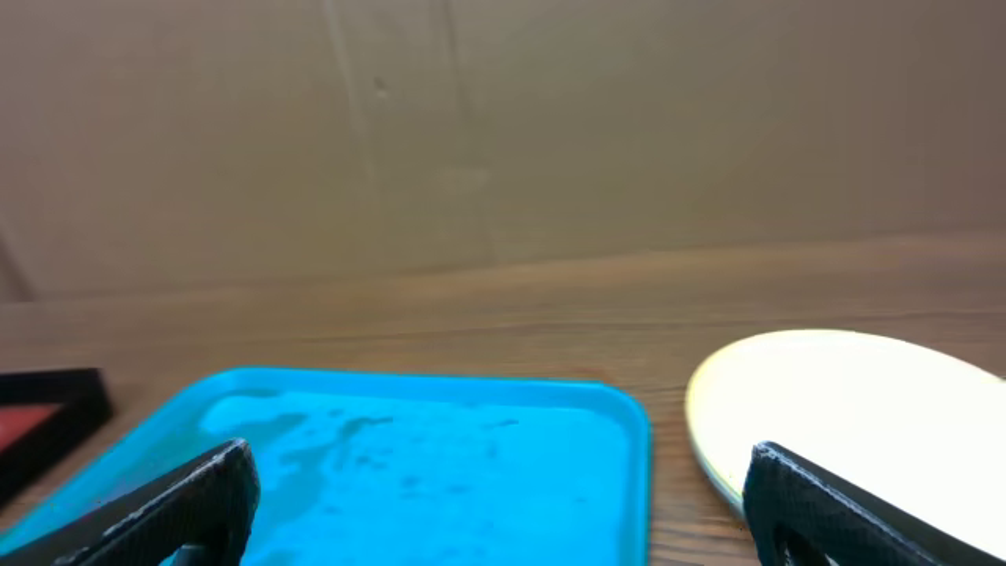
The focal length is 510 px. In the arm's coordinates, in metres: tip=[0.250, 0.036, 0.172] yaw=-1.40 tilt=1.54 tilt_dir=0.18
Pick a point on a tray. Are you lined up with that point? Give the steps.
Tray: at (428, 470)
Going straight down, the gripper lands: below the image
Offset right in the image ~ -0.080 m
Offset up in the image ~ 0.183 m
Image right, in the arm's axes = (cos(yaw), sin(yaw)) = (cos(-1.40), sin(-1.40)) = (0.170, -0.985)
Image up, in the arm's axes = (-sin(yaw), cos(yaw)) = (0.985, 0.170)
Move = offset right * image right + offset up * image up = -0.080 * (0.170, -0.985) + 0.183 * (0.985, 0.170) = (0.167, 0.110) m
Goal = tip + move = (0.250, 0.036) + (0.167, 0.110) = (0.417, 0.146) m
Distance to move = sqrt(0.167**2 + 0.110**2) = 0.200 m
Lined up (within 0.02 m)? 0.200 >= 0.02, so no
